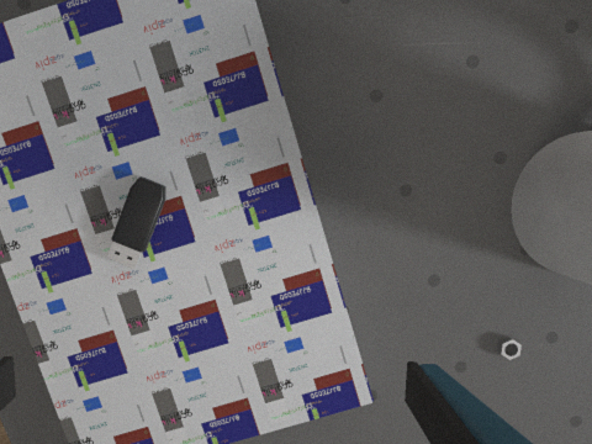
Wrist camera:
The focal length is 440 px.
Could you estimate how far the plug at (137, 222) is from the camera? About 0.198 m.
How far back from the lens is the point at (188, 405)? About 0.217 m.
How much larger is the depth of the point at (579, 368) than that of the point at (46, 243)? About 0.045 m.
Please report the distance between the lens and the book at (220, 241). About 0.209 m.
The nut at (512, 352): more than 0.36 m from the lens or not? Nope.
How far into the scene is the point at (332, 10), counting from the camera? About 0.217 m.
